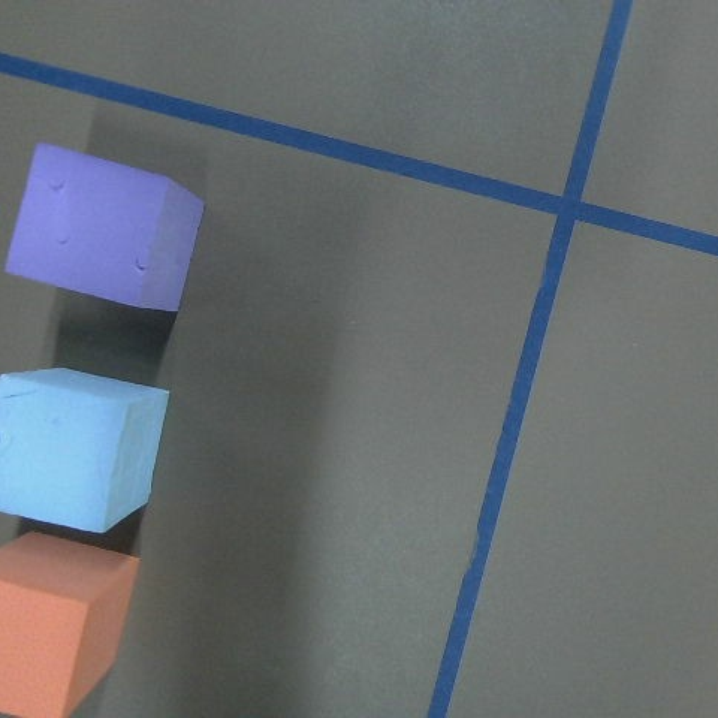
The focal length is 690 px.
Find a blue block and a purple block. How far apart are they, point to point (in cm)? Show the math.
Blue block: at (74, 434), depth ≈ 31.2 cm
Purple block: at (103, 231), depth ≈ 30.7 cm
Offset in the image plane ≈ 9.3 cm
Depth offset = 31.2 - 30.7 = 0.5 cm
Total distance = √(offset in the image plane² + depth offset²) = √(9.3² + 0.5²) = 9.3 cm
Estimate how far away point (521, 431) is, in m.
0.378
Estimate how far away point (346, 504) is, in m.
0.378
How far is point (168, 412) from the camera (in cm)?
37.3
